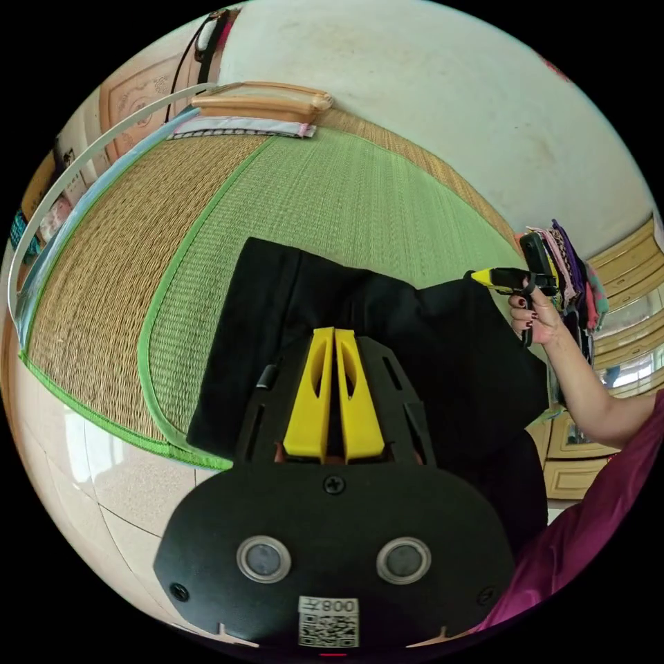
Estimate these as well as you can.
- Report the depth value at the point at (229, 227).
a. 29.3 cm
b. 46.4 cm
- a
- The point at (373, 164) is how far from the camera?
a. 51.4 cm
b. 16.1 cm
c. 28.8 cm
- a
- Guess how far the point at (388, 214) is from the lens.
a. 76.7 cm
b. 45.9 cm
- b
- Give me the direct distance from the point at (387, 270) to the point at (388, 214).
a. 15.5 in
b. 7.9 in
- b
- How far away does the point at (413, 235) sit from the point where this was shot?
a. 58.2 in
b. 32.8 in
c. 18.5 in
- c
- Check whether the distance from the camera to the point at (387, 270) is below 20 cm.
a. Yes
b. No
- b
